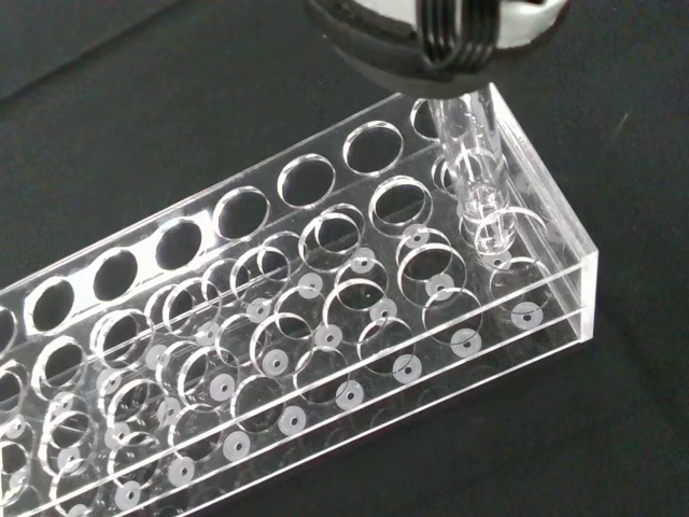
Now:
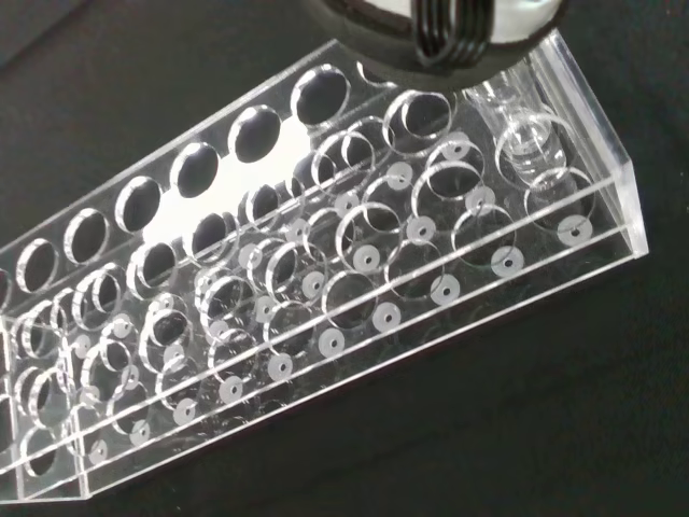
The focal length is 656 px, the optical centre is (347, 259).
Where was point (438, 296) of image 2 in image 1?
[343, 401]
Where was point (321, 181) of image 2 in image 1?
[236, 287]
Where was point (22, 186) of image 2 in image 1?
out of view
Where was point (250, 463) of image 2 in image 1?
out of view
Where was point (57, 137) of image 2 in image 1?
out of view
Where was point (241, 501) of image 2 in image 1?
out of view
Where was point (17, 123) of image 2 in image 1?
out of view
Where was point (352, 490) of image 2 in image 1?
out of view
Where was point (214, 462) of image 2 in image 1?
out of view
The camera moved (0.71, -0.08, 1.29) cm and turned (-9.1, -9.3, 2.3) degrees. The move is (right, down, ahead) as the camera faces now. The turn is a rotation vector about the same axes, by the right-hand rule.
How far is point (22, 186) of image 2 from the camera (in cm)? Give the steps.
In image 1: out of view, so can't triangulate
Depth ≈ 36.5 cm
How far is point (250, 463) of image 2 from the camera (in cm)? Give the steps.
In image 1: out of view, so can't triangulate
Depth ≈ 25.7 cm
